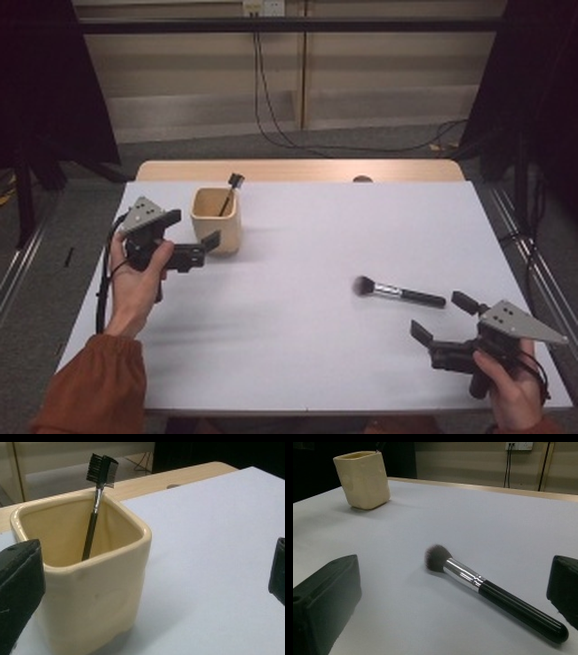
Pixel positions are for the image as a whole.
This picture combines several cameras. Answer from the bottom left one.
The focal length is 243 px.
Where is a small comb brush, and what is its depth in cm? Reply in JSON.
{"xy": [97, 499], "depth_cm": 20.3}
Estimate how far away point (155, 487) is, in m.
0.519
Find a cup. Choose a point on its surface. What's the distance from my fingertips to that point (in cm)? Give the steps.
Where the fingertips would meet: at (153, 548), depth ≈ 11.4 cm
Cup: at (82, 579), depth ≈ 14.1 cm
Forward = object depth - fingertip depth = 14.1 - 11.4 = 2.7 cm
Right of the fingertips ≈ -3.9 cm
Down from the fingertips ≈ 2.0 cm
Straight-line distance = sqrt(forward^2 + right^2 + down^2) = sqrt(2.7^2 + (-3.9)^2 + 2.0^2) = 5.1 cm
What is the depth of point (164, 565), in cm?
30.2
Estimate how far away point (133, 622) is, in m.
0.224
